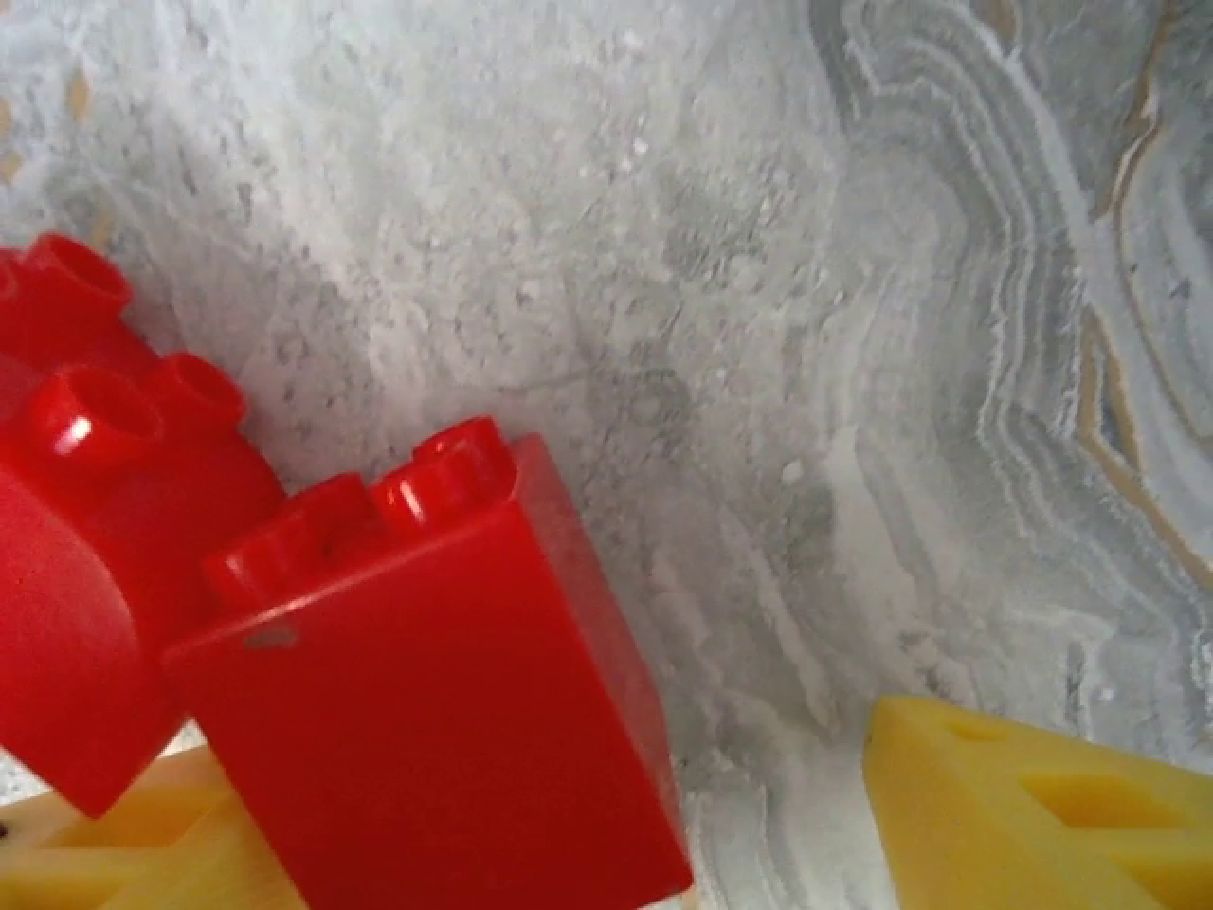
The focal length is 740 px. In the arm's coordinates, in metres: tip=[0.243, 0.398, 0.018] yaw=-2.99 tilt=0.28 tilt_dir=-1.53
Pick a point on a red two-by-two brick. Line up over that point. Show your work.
Red two-by-two brick: pixel (419, 692)
Spot straight below the gripper: (617, 736)
Offset right in the image: about -0.017 m
Offset up in the image: about 0.022 m
Image right, in the arm's axes = (cos(yaw), sin(yaw)) = (cos(-2.99), sin(-2.99)) = (-0.989, -0.151)
Image up, in the arm's axes = (-sin(yaw), cos(yaw)) = (0.151, -0.989)
Move = offset right * image right + offset up * image up = -0.017 * (-0.989, -0.151) + 0.022 * (0.151, -0.989) = (0.020, -0.019) m
Goal = tip + move = (0.243, 0.398) + (0.020, -0.019) = (0.263, 0.379) m
Distance to move = sqrt(0.020^2 + (-0.019)^2) = 0.028 m
Lined up before the move (within 0.02 m)? 0.028 >= 0.02, so no
